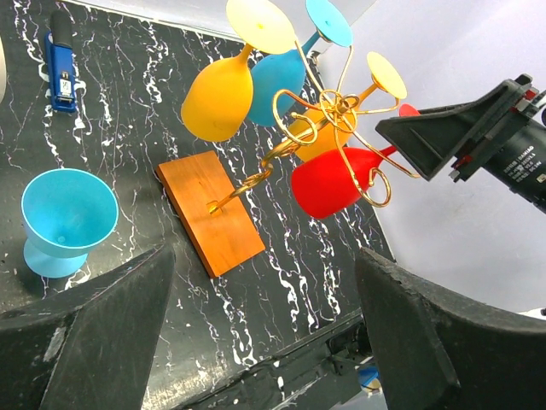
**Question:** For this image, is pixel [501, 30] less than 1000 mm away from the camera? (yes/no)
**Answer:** Yes.

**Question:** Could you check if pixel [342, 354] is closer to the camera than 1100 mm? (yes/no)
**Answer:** Yes.

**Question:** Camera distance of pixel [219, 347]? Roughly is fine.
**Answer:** It's about 525 mm away.

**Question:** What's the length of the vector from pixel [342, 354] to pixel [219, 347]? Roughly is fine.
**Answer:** About 264 mm, straight-line.

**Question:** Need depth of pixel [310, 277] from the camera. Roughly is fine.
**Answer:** Approximately 688 mm.

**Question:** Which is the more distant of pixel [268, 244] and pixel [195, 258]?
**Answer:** The farther one is pixel [268, 244].

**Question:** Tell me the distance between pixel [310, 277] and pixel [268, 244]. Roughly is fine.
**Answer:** It comes to 117 mm.

